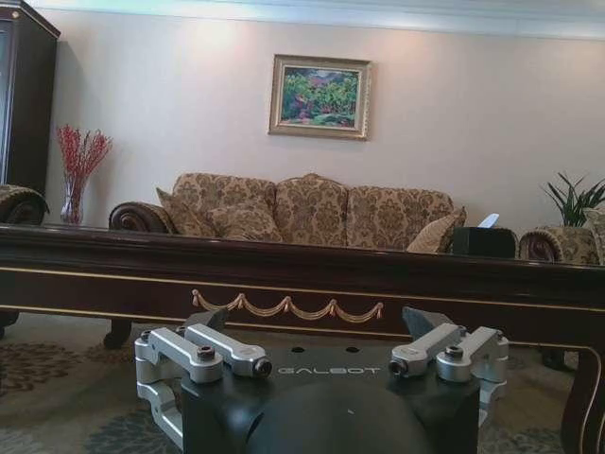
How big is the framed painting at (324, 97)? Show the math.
Physical size ~ 79.0 cm
Opposite edges: (272, 94), (369, 100)
Size in the image = sqrt((369 - 272)**2 + (100 - 94)**2) = 97 px
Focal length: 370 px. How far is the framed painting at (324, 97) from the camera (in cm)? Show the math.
Distance = focal length * physical size / size in the image = 370 * 79.0 / 97 = 301.3 cm
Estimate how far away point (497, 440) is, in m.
1.023
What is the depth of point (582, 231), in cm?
172.4
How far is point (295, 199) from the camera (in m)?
2.687
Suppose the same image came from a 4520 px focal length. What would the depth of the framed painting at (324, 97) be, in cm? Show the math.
Distance = focal length * physical size / size in the image = 4520 * 79.0 / 97 = 3681.2 cm
